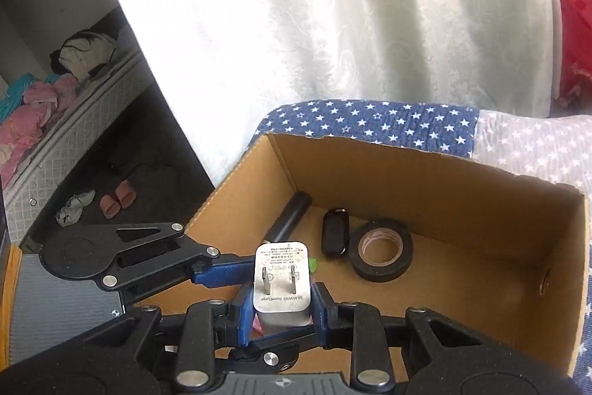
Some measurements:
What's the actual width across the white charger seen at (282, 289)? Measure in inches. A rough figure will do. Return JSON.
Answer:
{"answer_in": 1}
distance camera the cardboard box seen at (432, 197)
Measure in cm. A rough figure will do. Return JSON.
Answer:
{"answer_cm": 25}
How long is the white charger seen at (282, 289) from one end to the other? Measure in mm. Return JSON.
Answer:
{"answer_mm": 41}
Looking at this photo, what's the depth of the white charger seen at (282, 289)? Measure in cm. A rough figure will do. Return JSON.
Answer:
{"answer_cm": 13}
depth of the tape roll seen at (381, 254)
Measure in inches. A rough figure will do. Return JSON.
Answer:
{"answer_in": 12}
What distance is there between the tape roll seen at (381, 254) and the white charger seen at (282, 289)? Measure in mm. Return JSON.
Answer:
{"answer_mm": 204}
